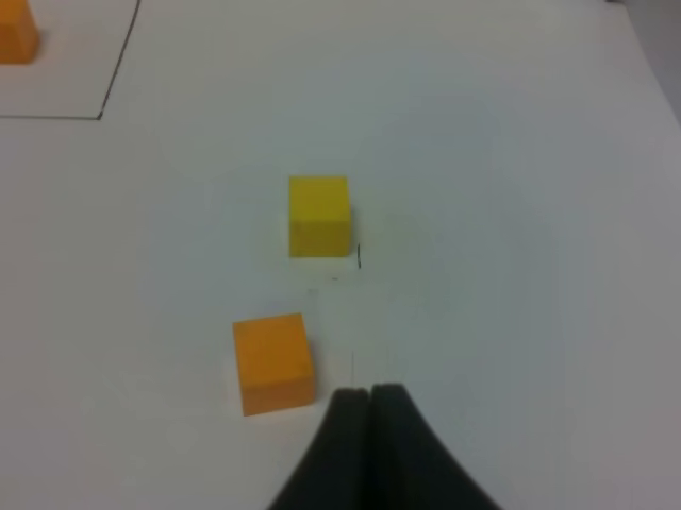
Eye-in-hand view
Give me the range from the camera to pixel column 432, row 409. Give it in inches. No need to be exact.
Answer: 15 inches
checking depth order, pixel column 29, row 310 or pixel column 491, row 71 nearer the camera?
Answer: pixel column 29, row 310
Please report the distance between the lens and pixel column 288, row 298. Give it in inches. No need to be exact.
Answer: 17 inches
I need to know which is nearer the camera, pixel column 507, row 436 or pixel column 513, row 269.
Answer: pixel column 507, row 436
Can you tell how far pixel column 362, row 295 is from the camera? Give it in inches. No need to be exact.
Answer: 17 inches
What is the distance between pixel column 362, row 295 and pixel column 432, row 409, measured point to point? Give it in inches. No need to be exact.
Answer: 4 inches
